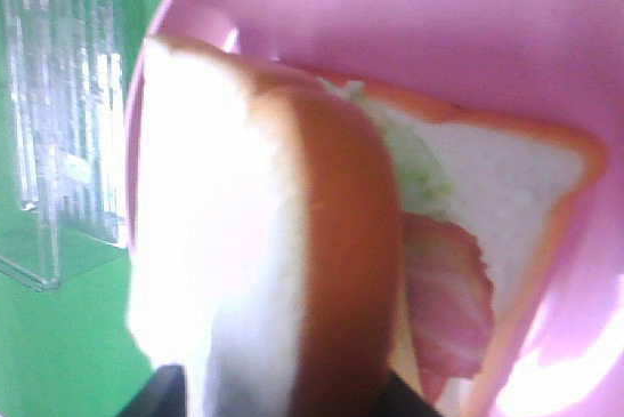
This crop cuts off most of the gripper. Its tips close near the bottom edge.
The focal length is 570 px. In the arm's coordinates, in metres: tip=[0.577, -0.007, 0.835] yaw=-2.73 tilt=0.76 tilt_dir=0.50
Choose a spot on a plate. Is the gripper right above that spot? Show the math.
Plate: pixel (544, 59)
Where the gripper would land: (259, 402)
Offset right in the picture ≈ 0.015 m
Offset up in the picture ≈ 0.064 m
Picture right, in the arm's axes = (cos(yaw), sin(yaw)) = (cos(-2.73), sin(-2.73)) = (-0.916, -0.400)
Picture up, in the arm's axes = (-sin(yaw), cos(yaw)) = (0.400, -0.916)
Move = offset right × picture right + offset up × picture up = 0.015 × (-0.916, -0.400) + 0.064 × (0.400, -0.916) = (0.012, -0.065) m
Goal = tip + move = (0.577, -0.007) + (0.012, -0.065) = (0.589, -0.072) m
Length of the move = √(0.012² + (-0.065)²) = 0.066 m
Lined up (within 0.02 m)? 0.066 ≥ 0.02, so no
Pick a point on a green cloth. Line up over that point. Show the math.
Green cloth: pixel (51, 357)
Where the gripper would land: (259, 402)
Offset right in the picture ≈ -0.261 m
Offset up in the picture ≈ -0.150 m, after correcting for the viewing angle (in raw pixels, the point is above the landing spot)
Picture right, in the arm's axes = (cos(yaw), sin(yaw)) = (cos(-2.73), sin(-2.73)) = (-0.916, -0.400)
Picture up, in the arm's axes = (-sin(yaw), cos(yaw)) = (0.400, -0.916)
Move = offset right × picture right + offset up × picture up = -0.261 × (-0.916, -0.400) + (-0.150) × (0.400, -0.916) = (0.179, 0.242) m
Goal = tip + move = (0.577, -0.007) + (0.179, 0.242) = (0.756, 0.235) m
Length of the move = √(0.179² + 0.242²) = 0.301 m
Lined up to begin with (within 0.02 m)? 0.301 ≥ 0.02, so no
